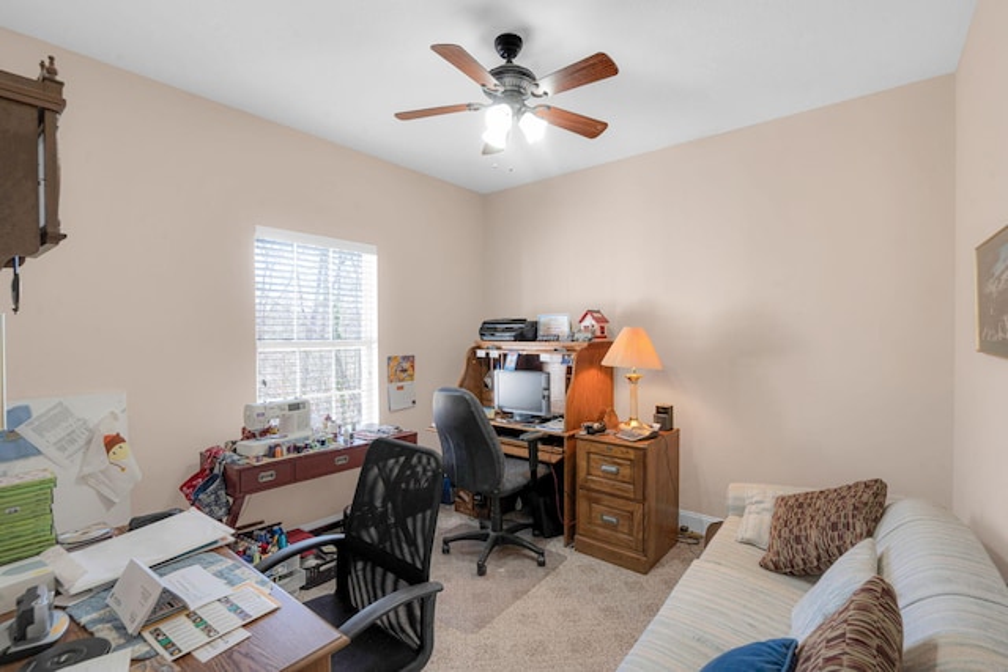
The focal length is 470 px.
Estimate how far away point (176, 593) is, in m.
1.107
